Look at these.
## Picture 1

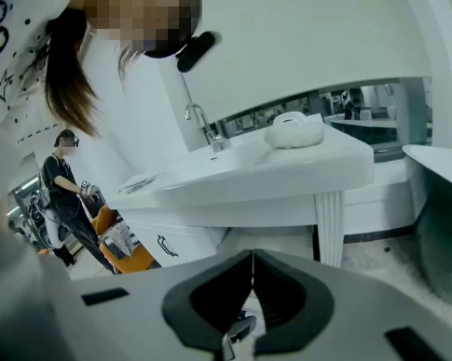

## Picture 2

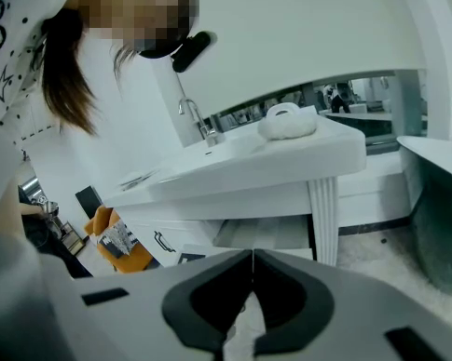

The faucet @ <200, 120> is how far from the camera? 673 millimetres
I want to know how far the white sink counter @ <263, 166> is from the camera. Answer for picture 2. 182 millimetres
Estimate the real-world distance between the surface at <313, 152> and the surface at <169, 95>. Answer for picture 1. 923 millimetres
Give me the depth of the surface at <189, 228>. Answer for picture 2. 427 millimetres
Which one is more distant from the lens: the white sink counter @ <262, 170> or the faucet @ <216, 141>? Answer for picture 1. the faucet
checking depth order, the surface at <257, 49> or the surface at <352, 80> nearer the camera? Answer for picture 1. the surface at <352, 80>
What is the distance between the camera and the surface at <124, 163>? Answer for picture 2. 1347 millimetres
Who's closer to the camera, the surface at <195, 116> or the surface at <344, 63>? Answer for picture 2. the surface at <344, 63>
